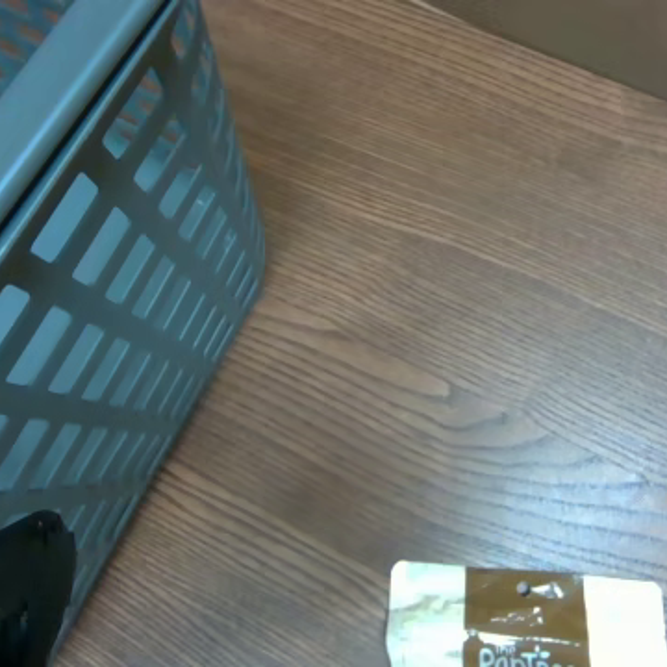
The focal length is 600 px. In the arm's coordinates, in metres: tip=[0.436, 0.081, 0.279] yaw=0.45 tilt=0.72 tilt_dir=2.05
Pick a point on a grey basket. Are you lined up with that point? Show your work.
Grey basket: at (19, 343)
Going straight down, the gripper lands at: (394, 512)
Offset right in the image: about -0.103 m
Offset up in the image: about 0.047 m
Image right, in the arm's axes = (cos(yaw), sin(yaw)) = (cos(0.45), sin(0.45)) = (0.900, 0.435)
Image up, in the arm's axes = (-sin(yaw), cos(yaw)) = (-0.435, 0.900)
Move = offset right * image right + offset up * image up = -0.103 * (0.900, 0.435) + 0.047 * (-0.435, 0.900) = (-0.113, -0.003) m
New position = tip + move = (0.436, 0.081) + (-0.113, -0.003) = (0.323, 0.078) m
Distance to move = sqrt((-0.113)^2 + (-0.003)^2) = 0.113 m
Lined up (within 0.02 m)? 0.113 >= 0.02, so no
